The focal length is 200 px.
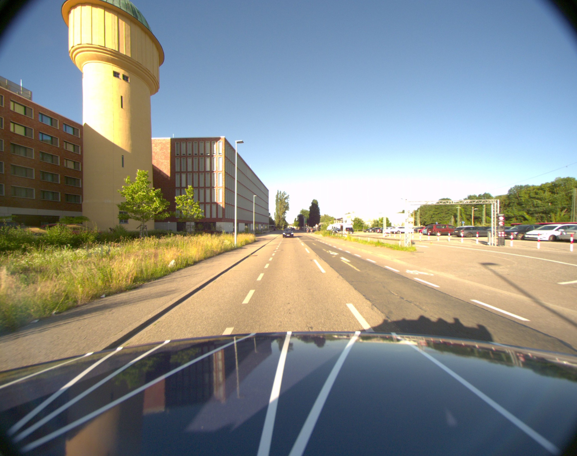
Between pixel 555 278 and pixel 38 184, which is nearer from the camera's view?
pixel 555 278

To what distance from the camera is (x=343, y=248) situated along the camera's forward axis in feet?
59.6

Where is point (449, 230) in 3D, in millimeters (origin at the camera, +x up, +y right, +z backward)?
(-31, 24736, -31366)

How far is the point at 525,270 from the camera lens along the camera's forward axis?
26.8 ft

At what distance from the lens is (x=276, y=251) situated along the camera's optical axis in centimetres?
1557

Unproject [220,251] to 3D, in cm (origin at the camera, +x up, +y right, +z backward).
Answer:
(-138, -448, -1305)

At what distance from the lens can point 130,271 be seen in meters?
5.72

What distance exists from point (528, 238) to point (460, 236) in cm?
754

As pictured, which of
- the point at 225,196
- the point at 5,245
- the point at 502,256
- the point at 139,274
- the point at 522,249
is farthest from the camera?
the point at 225,196

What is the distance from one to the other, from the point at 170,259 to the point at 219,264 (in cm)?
217

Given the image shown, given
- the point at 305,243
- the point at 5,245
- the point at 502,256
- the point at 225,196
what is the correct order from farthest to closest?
the point at 225,196, the point at 305,243, the point at 502,256, the point at 5,245

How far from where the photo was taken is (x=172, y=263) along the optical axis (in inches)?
348

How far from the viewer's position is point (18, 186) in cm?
2892

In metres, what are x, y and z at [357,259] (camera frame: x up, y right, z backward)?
(-1.63, 3.80, -11.29)

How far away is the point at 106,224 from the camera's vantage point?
29.5m

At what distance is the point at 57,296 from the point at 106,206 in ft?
108

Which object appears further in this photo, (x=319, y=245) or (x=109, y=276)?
(x=319, y=245)

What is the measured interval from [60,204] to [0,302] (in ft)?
152

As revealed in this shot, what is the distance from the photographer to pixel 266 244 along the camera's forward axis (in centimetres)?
2247

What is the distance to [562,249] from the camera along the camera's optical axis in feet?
43.5

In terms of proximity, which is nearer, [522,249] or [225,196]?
[522,249]

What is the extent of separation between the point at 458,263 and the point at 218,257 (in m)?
12.5

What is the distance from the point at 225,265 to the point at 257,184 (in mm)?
69779
